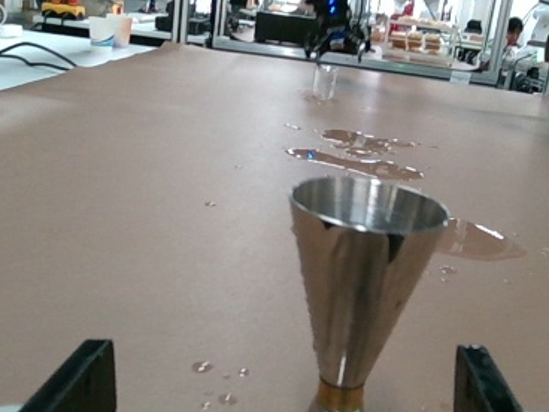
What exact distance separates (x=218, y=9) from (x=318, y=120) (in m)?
1.57

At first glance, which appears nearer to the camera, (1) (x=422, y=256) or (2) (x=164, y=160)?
(1) (x=422, y=256)

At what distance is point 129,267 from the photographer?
37.2 cm

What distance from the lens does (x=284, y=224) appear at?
0.47 meters

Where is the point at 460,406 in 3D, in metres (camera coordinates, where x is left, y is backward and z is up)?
(-0.047, -0.147, -0.051)

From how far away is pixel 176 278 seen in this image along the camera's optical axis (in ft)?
1.20

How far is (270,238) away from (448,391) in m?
0.19

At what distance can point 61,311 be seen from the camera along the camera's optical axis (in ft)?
1.04

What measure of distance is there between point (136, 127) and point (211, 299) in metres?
0.42

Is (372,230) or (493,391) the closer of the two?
(493,391)

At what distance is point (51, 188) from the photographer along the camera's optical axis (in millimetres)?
485

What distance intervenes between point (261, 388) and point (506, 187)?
476 millimetres

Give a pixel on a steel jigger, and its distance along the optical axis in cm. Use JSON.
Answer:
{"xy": [363, 281], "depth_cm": 15.7}

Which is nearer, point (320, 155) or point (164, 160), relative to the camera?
point (164, 160)

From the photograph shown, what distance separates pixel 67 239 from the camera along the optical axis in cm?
40.0

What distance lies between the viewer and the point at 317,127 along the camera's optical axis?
0.85 meters

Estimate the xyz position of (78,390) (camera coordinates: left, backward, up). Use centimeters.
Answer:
(4.4, -13.7, -4.1)

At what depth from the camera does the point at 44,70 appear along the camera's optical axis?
109.2 cm
